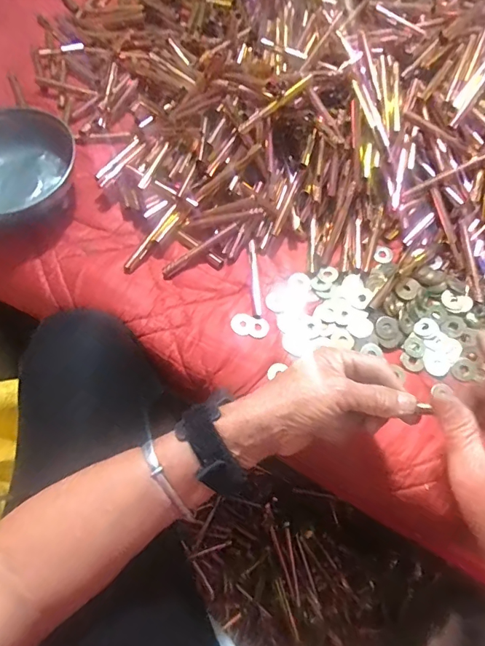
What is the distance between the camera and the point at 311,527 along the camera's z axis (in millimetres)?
663

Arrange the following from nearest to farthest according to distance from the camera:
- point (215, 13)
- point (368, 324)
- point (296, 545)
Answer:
point (368, 324) → point (215, 13) → point (296, 545)

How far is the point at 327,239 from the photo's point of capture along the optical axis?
1.512 ft

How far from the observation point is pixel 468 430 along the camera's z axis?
28.9 cm

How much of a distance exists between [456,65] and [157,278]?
38.8cm

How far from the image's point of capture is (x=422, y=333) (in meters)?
0.434

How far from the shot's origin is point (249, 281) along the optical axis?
0.456 meters

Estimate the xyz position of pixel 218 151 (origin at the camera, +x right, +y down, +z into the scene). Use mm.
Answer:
(-25, -183, 471)

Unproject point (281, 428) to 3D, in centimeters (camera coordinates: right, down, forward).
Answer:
(2.8, 7.5, 31.3)

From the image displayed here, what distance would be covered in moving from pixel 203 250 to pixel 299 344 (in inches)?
5.49

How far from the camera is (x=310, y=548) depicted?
650mm

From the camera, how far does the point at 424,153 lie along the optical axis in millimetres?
475

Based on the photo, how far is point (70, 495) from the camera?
12.01 inches

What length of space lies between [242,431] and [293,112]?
0.340 metres

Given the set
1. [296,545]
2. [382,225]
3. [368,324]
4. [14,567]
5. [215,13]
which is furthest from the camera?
[296,545]

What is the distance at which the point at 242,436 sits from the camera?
312mm

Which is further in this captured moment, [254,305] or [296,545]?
[296,545]

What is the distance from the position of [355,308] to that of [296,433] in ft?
0.552

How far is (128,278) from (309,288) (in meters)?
0.186

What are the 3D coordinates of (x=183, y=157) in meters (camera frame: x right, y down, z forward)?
(-0.064, -0.179, 0.474)

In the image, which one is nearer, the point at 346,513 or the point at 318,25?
the point at 318,25

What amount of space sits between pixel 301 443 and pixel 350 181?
11.15 inches
